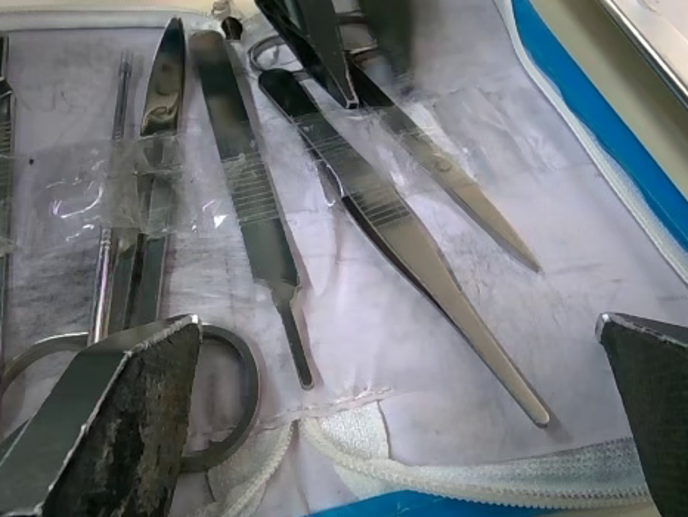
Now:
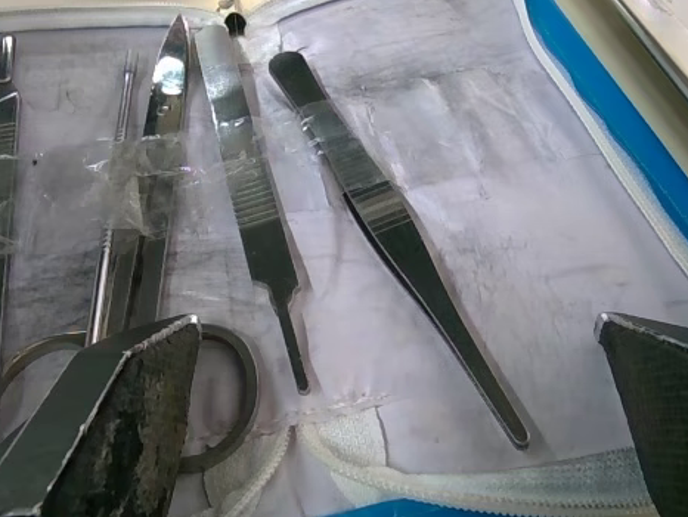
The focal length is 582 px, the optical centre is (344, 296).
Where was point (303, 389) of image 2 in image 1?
[306, 384]
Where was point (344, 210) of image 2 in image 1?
[343, 212]
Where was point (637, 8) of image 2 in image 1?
[625, 6]
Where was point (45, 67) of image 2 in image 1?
[39, 67]
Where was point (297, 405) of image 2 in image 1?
[299, 400]
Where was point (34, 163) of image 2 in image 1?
[31, 162]
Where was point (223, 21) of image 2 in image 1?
[219, 25]
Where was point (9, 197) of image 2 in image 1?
[6, 196]
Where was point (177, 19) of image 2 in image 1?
[172, 21]
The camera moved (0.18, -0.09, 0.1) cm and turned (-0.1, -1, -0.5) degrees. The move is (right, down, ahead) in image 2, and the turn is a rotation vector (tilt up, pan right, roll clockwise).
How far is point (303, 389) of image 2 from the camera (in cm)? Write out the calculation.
In image 1: (306, 384)
Lens distortion: small
With the camera's turn undone = (306, 384) rotated by (0.1, 1, 0.5) degrees = (315, 383)
Disparity in x = 315 - 303 = 12 px
Pixels from centre = 315 - 344 = -29 px
Depth = (focal length · move right - pixels from centre · move ahead) / disparity = (582 · 0.18 - (-29) · 0.1) / 12 = (104.76 - (-2.9)) / 12 = 107.66 / 12 = 9.0 cm
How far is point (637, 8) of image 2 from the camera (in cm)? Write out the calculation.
In image 1: (625, 6)
Lens distortion: small
With the camera's turn undone = (625, 6) rotated by (0.1, 1, 0.5) degrees = (640, 5)
Disparity in x = 640 - 637 = 3 px, too small to triangulate
Estimated depth ≈ 15.8 cm
